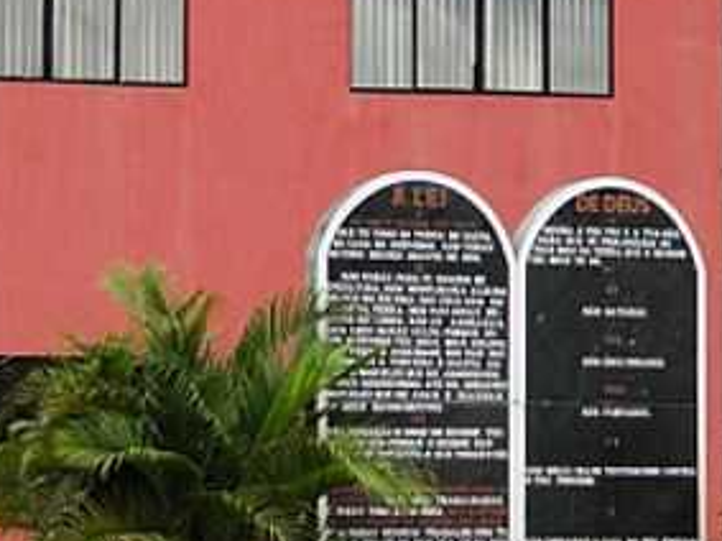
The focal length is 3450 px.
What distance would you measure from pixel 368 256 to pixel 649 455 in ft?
10.3

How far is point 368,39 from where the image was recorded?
102 feet

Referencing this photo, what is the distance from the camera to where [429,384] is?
100 ft

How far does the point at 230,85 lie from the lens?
30.7m

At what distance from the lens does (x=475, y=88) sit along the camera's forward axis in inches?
1238

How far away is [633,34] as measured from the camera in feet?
104

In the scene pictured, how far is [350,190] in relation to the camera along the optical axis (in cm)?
3088

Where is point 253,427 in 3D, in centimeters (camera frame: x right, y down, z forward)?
(-76, 112, 2482)

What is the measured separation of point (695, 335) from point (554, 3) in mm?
3310

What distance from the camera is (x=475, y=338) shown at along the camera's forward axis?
3073cm

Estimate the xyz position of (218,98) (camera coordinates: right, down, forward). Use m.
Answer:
(-1.26, -1.53, 30.73)

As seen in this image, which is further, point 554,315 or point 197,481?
point 554,315

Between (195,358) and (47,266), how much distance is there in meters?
5.74

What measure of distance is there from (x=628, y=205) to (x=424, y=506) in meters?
4.02

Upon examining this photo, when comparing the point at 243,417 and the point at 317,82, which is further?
the point at 317,82

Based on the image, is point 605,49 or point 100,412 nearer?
point 100,412

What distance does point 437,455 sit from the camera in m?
30.4

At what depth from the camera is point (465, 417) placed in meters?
30.5

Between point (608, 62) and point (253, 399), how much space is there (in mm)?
7982

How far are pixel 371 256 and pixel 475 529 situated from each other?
2.60 meters

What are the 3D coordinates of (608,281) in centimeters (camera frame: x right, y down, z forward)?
(224, 11, 3130)
